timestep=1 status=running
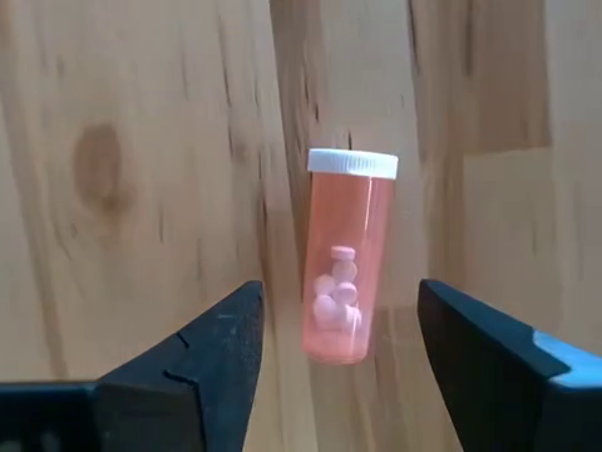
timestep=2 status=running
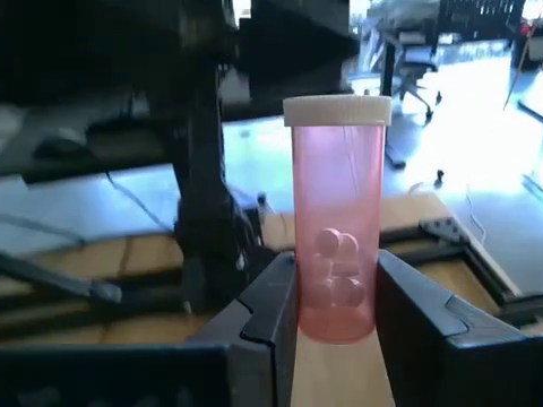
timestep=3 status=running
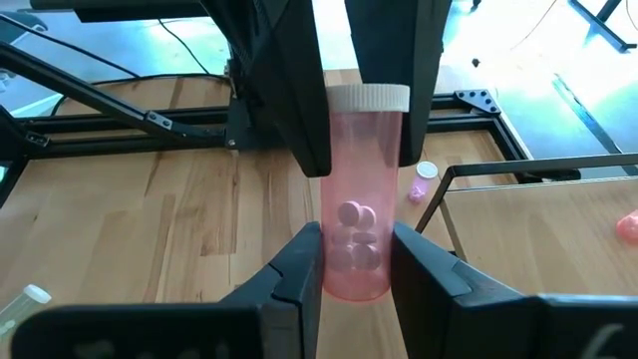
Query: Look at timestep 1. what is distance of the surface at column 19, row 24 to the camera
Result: Approximately 138 mm.
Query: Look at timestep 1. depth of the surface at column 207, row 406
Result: I'd say 61 mm.
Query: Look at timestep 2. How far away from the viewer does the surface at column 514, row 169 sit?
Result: It's 2216 mm away.
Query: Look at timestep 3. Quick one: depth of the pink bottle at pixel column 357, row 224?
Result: Roughly 93 mm from the viewpoint.
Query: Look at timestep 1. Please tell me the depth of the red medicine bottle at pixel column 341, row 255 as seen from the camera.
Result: Around 130 mm.
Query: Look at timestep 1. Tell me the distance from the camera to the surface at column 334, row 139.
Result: Somewhere near 136 mm.
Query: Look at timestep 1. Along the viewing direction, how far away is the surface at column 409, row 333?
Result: The depth is 141 mm.
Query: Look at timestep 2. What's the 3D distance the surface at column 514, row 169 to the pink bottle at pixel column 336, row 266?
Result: roughly 2636 mm
